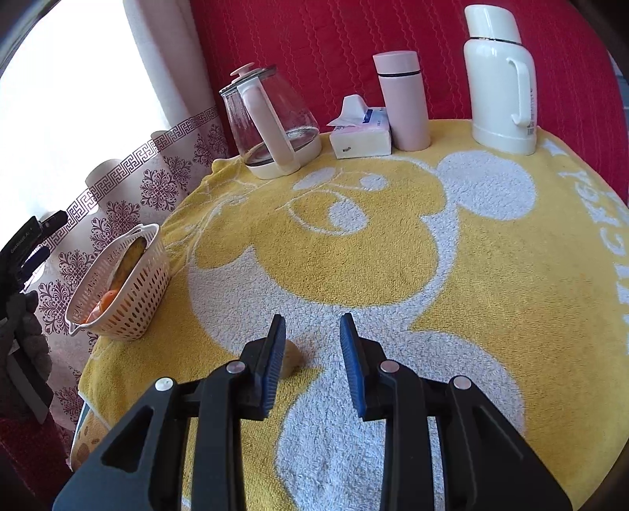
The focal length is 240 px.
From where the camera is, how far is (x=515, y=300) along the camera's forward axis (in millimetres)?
128

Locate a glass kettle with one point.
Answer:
(271, 122)

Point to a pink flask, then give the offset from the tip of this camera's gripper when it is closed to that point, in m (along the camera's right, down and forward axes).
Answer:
(403, 102), offset (0.127, -0.256, 0.141)

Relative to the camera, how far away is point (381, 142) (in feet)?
1.045

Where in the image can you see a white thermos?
(501,83)

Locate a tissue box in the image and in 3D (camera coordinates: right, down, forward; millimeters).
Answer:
[362, 138], at (74, -181, 324)

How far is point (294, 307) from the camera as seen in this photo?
19.5 cm

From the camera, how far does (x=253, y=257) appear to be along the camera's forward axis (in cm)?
25.8

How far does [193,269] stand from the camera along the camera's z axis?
276mm

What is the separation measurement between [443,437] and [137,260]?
27.9 centimetres

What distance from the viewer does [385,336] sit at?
0.499ft

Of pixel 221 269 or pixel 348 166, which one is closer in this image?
pixel 221 269

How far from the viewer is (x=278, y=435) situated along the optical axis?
124 mm

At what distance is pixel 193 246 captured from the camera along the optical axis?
1.006 feet

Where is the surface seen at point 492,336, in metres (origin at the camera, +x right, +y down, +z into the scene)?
(0.119, 0.051, 0.121)

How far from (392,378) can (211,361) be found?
0.538ft

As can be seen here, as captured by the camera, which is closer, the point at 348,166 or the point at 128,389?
the point at 128,389

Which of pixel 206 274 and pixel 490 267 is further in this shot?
pixel 206 274

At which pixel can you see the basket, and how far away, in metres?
[134, 311], 0.199 metres

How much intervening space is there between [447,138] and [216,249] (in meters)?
0.395

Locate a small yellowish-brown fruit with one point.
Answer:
(292,356)

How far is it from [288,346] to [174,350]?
0.126 m

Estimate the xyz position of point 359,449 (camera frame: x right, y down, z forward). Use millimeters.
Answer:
(27, 109, 105)
